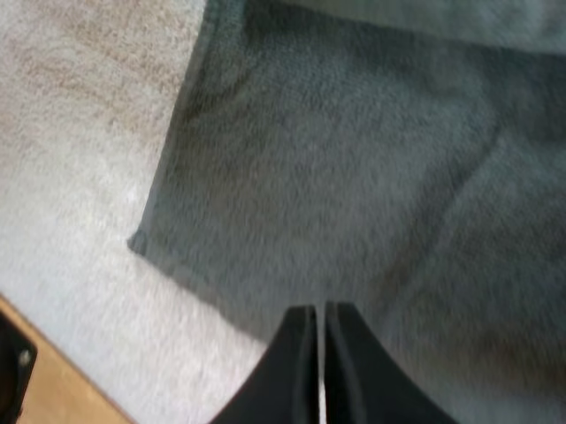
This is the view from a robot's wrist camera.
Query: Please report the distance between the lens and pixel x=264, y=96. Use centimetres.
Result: About 26.2 centimetres.
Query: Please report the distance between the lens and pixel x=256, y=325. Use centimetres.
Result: About 26.4 centimetres.
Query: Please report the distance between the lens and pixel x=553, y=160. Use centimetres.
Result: About 20.0 centimetres.
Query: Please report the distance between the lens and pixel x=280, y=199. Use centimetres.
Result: About 25.7 centimetres.
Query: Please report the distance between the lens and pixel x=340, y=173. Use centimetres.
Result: About 24.2 centimetres.
